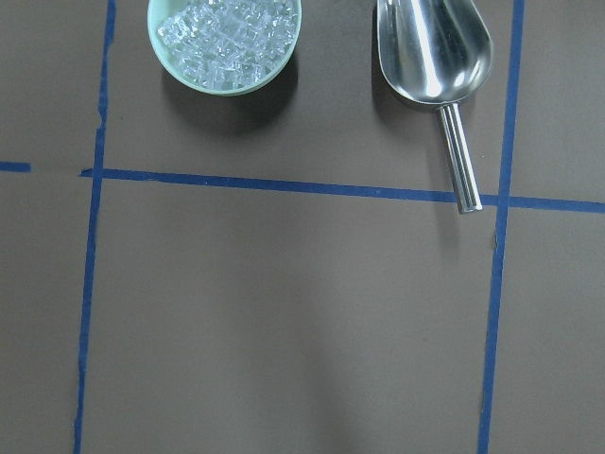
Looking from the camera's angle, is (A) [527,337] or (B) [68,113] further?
(B) [68,113]

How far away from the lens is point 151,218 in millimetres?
439

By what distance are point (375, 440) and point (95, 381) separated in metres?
0.29

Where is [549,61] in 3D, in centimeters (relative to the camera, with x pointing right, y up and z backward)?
(23.3, 15.6, -41.2)

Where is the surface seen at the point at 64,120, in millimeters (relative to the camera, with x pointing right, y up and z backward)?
(-244, 107, -445)

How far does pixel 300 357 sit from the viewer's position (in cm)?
42.9

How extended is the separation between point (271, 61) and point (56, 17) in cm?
24.0

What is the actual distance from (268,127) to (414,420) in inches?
12.52

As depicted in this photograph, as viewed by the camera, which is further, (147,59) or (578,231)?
(147,59)

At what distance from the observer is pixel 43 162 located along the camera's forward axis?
1.465 feet

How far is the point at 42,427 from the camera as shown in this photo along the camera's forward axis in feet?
1.47

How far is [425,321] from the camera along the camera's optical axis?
1.380 ft

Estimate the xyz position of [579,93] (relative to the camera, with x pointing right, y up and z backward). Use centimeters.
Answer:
(26.0, 12.5, -41.1)

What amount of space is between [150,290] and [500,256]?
344 mm

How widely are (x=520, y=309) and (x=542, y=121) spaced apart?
0.18 meters

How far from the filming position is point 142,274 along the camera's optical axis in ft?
1.44

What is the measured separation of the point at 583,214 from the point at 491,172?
94 mm

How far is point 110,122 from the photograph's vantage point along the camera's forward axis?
0.44 m

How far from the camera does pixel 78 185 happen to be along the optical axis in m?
0.44

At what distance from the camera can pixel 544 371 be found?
413 mm
